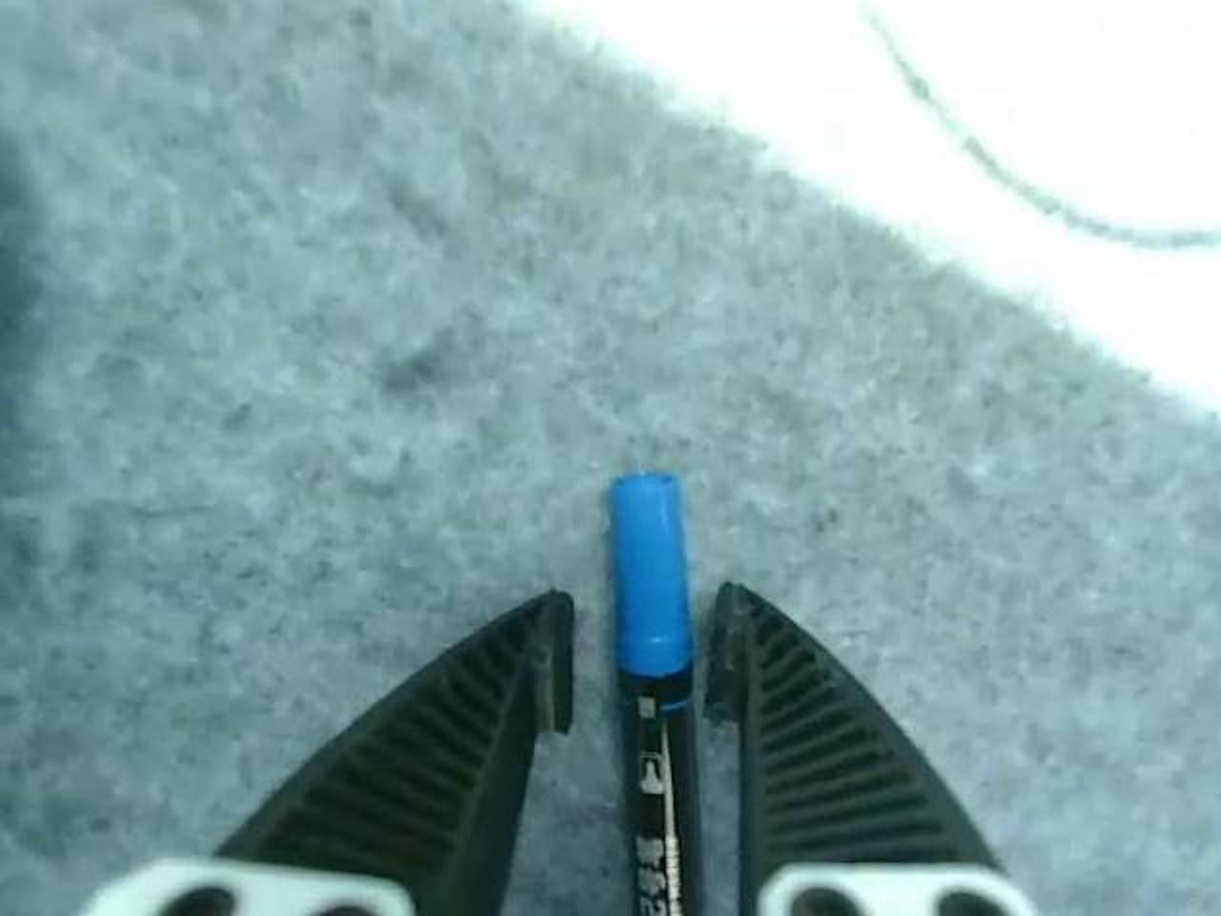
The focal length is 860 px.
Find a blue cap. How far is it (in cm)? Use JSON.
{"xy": [647, 575], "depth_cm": 11.2}
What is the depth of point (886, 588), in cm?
11.9
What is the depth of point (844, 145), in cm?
10.7
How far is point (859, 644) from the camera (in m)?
0.12
